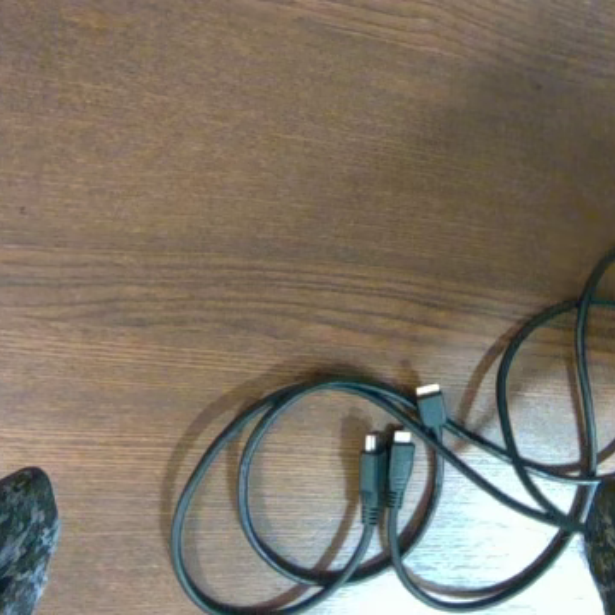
Operator: Relative to my fingertips, how far to the side is the small plug near (402, 458)? In m, please. Use signs: + is left.
Robot: -0.040
Operator: What is the depth gap between the gripper fingertips and the small plug near (402, 458), along the approach direction only? In m, please.
Robot: 0.174
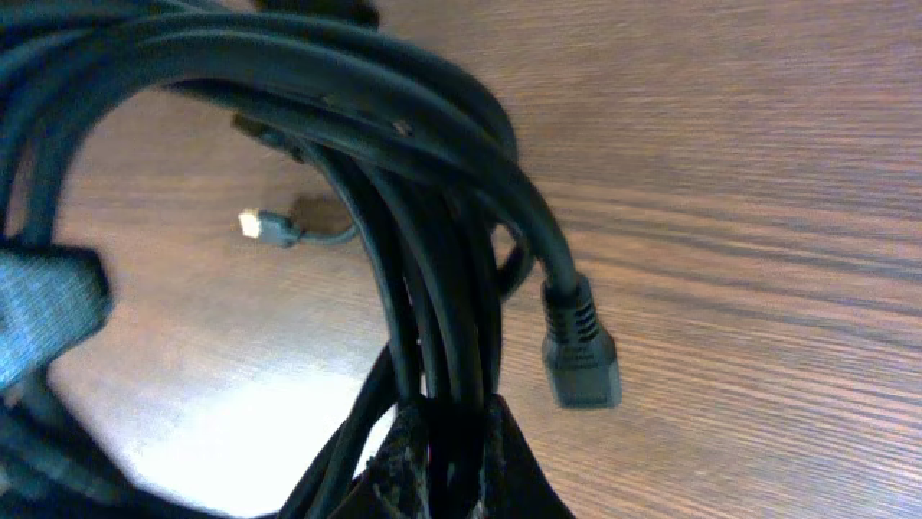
Operator: Relative to my fingertips, how far to the side is the small plug near (267, 225)? In m, please. Positive means left.
Robot: 0.099
Operator: What is the depth gap between the gripper fingertips and the small plug near (267, 225), along the approach direction only? In m, please.
Robot: 0.154
